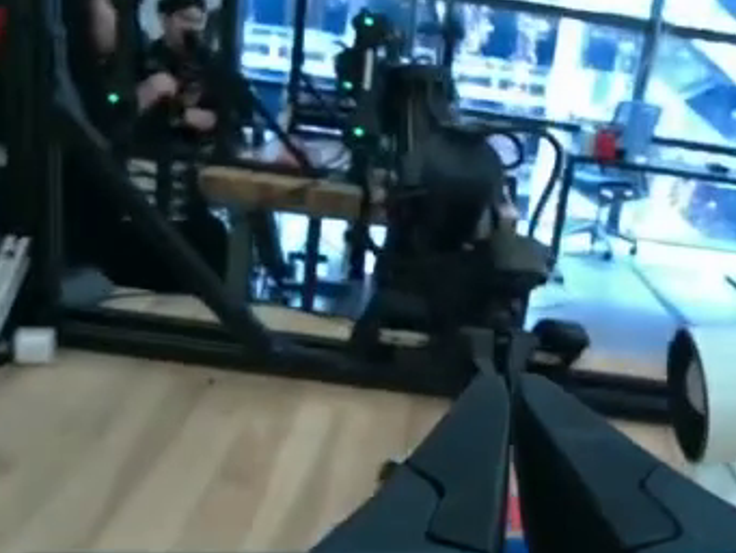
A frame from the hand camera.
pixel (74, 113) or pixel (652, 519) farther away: pixel (74, 113)
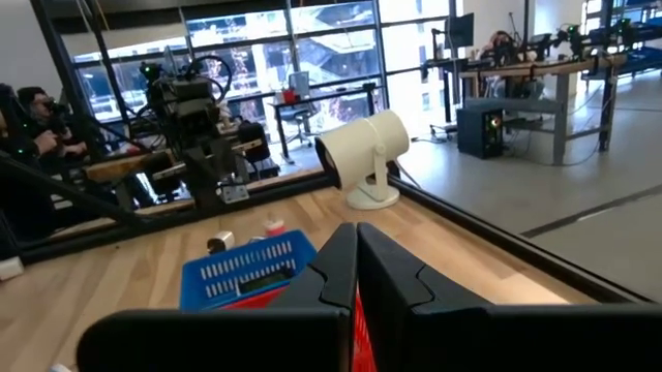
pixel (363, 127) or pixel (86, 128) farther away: pixel (86, 128)
